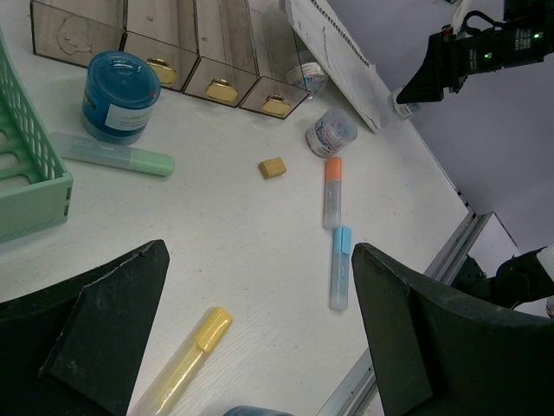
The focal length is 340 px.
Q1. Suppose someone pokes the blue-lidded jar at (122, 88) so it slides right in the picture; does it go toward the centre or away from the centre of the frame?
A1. toward the centre

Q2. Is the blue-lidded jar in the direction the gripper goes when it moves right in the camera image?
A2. no

